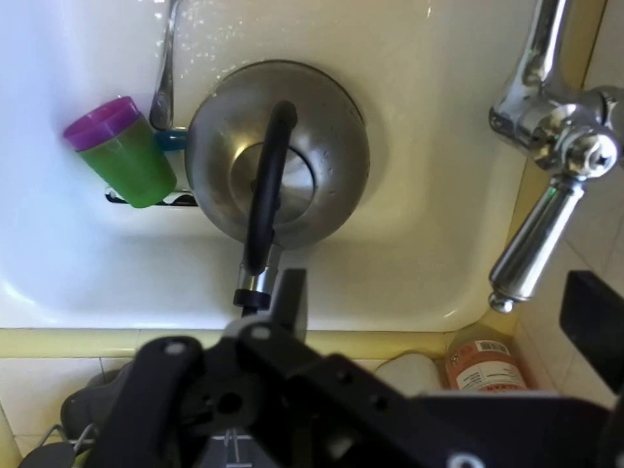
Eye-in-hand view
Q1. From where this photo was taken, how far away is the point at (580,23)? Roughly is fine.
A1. 33 cm.

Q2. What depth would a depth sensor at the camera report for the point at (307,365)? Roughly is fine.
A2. 10 cm.

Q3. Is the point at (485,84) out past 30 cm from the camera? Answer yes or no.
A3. Yes.

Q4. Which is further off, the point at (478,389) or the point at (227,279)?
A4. The point at (227,279).

